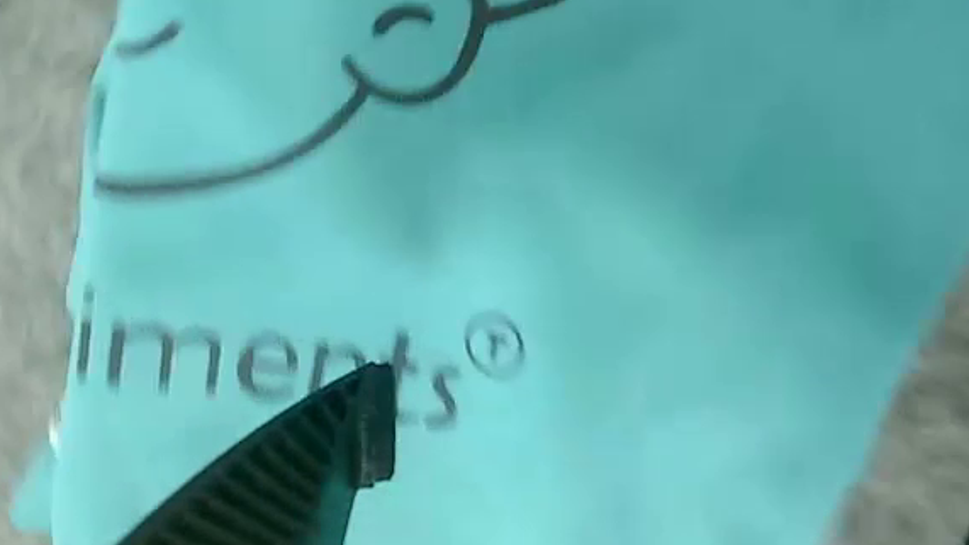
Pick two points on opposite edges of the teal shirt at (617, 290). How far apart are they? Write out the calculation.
Real size ~ 17.4 cm
Opposite edges: (80, 198), (916, 342)
Size in pixels = sqrt((916 - 80)**2 + (342 - 198)**2) = 848 px
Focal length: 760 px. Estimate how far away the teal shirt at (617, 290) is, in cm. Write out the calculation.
Distance = focal length * real size / size in pixels = 760 * 17.4 / 848 = 15.6 cm
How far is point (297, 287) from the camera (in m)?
0.155
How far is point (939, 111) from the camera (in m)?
0.138
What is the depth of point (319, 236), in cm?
15.4
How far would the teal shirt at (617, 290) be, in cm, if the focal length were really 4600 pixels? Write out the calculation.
Distance = focal length * real size / size in pixels = 4600 * 17.4 / 848 = 94.4 cm
